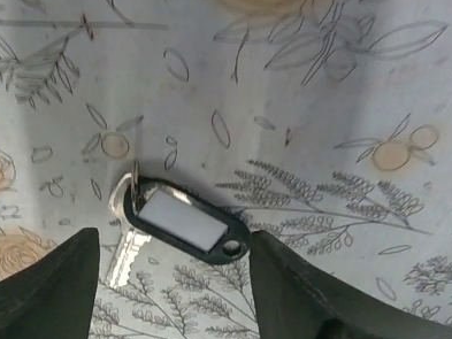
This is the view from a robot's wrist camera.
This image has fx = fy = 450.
1. Which way is the small silver metal key at pixel 127,255 from the fingertips, left or right, and how far?
Close to 1.7 cm to the left.
2. find the forward offset of the small silver metal key at pixel 127,255 from the fingertips along the gripper's pointing direction
About 0.6 cm along the axis.
